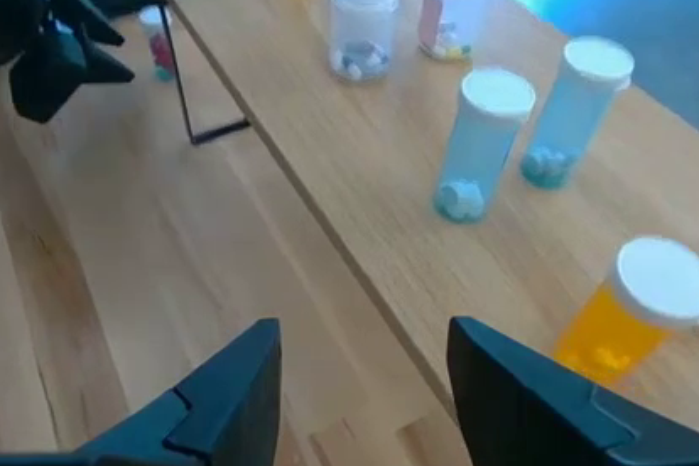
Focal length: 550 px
The white cap at (661, 279) should sit in the middle of the final image. Adding canvas is not allowed, only trimming: which side, right or left? Answer: left
In the unaltered camera image, is the white cap at (661, 279) to the right or left of the gripper? Answer: right
